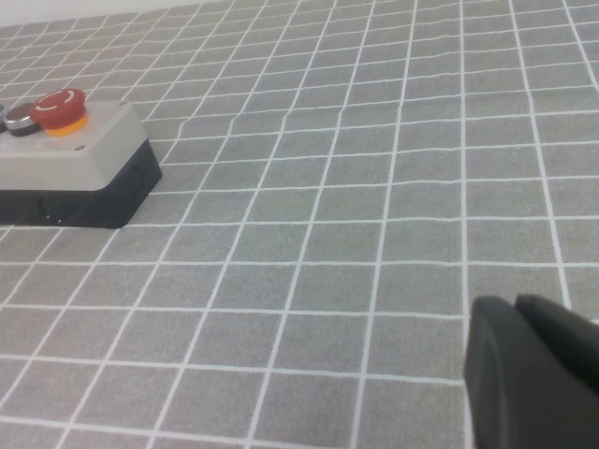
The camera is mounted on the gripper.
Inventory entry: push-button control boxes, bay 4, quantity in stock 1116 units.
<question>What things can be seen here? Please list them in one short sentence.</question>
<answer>There is a control box with a red push button at the left, a dark gripper part at the lower right, and a grey gridded surface.</answer>
<question>Let me know the depth of the surface at (342, 256). Tell me briefly.</question>
<answer>Approximately 0.329 m.</answer>
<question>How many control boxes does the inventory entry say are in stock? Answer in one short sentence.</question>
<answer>The entry says 1116 units are in stock.</answer>
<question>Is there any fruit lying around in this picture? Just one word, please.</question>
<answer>No</answer>
<question>the surface at (115, 20) further from lens than the surface at (232, 288)
Reply YES or NO.</question>
<answer>YES</answer>
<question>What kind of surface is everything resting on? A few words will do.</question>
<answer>A grey surface with a white grid</answer>
